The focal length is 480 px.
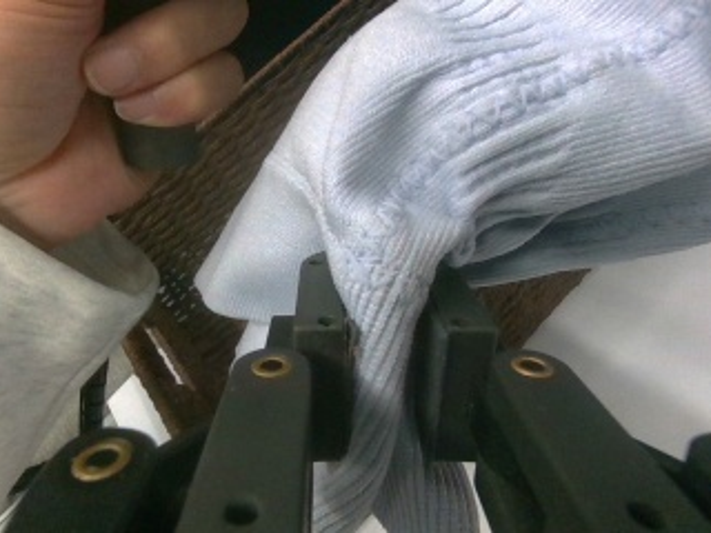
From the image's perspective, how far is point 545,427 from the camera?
0.197 ft

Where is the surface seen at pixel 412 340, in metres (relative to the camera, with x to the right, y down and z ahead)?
(0.010, 0.013, 0.084)

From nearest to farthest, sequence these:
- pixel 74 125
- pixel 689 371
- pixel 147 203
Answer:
pixel 74 125, pixel 689 371, pixel 147 203

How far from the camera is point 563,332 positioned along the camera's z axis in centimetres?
30.0

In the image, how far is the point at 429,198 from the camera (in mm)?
84

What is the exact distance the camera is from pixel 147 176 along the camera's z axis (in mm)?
155

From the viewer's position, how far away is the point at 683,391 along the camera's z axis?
0.259 meters

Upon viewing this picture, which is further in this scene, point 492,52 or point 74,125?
point 74,125

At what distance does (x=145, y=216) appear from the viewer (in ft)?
1.234

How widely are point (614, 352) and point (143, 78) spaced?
0.903 feet

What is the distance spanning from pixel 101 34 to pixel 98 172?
4.0 cm

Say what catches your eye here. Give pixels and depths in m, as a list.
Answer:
- cloth (523,143): 0.084 m

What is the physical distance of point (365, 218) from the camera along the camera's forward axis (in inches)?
3.26

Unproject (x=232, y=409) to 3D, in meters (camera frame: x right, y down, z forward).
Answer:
(-0.016, 0.018, 0.061)

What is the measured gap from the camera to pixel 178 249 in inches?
16.01

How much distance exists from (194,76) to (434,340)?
4.14 inches

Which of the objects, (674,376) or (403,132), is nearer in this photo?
(403,132)
